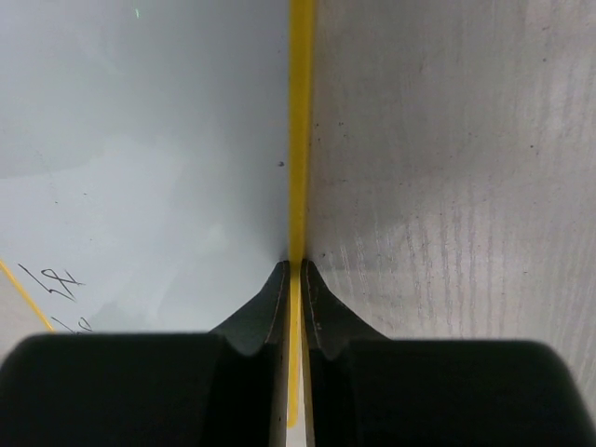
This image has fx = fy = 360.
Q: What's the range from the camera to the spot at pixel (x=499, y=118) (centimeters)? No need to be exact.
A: 9 centimeters.
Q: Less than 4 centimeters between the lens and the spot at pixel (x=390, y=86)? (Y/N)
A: N.
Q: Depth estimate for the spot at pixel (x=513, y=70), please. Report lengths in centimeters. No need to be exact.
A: 8 centimeters.
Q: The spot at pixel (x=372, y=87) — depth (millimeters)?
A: 98 millimeters.
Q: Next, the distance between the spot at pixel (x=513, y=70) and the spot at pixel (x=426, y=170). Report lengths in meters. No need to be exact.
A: 0.03 meters.
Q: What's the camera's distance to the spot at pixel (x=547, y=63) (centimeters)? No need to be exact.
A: 8 centimeters.
